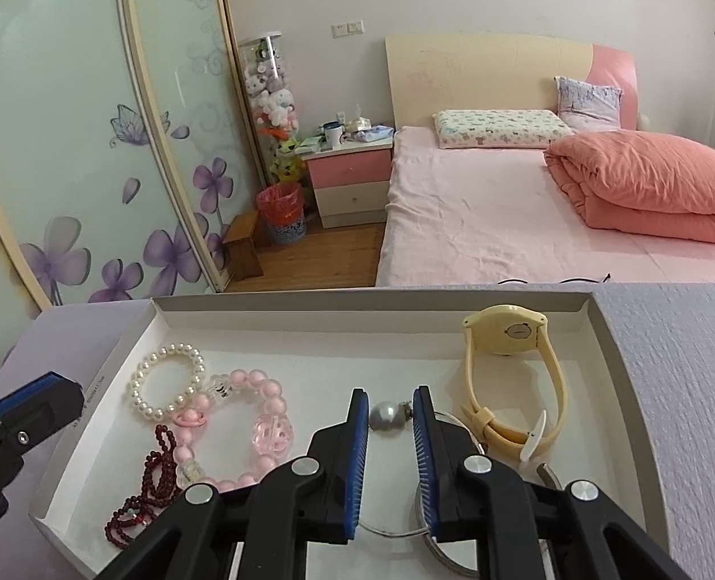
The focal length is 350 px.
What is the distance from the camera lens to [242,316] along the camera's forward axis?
0.243 metres

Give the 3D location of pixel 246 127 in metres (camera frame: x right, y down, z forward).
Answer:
(-0.689, -0.994, 1.895)

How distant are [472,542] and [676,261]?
0.975m

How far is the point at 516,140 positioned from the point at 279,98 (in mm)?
1239

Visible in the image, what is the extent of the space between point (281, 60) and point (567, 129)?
60.65 inches

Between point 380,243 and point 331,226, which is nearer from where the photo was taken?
point 380,243

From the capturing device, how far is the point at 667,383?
14.5 centimetres

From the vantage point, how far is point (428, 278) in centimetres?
75.5

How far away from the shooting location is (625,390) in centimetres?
12.6

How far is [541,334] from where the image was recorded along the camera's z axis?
6.22 inches

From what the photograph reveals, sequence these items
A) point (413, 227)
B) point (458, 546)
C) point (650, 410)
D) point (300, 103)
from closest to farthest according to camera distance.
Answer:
point (458, 546)
point (650, 410)
point (413, 227)
point (300, 103)

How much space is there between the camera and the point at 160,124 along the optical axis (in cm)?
116.4

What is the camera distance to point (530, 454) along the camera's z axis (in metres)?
0.122

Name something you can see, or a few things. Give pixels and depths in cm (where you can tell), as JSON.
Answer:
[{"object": "white pearl bracelet", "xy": [165, 377]}, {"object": "pink bed", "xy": [505, 227], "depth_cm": 87.4}, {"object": "nightstand", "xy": [352, 181], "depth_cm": 176.6}, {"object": "grey pearl stud", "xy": [384, 417], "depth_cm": 17.4}, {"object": "yellow watch", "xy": [505, 334], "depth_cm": 17.3}]

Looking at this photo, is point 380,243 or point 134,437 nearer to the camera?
point 134,437

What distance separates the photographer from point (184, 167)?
4.532ft

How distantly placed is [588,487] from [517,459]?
8.7 centimetres

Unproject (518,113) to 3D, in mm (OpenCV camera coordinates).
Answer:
(795, -925, 1492)
